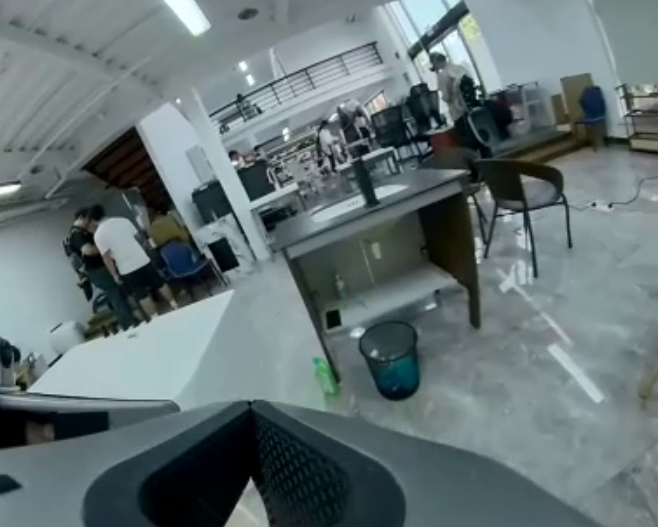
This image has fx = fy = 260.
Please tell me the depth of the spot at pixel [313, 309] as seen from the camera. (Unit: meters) Roughly 1.16 m
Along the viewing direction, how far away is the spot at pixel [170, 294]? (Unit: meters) Roughly 2.87 m
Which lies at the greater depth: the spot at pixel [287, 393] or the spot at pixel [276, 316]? The spot at pixel [276, 316]
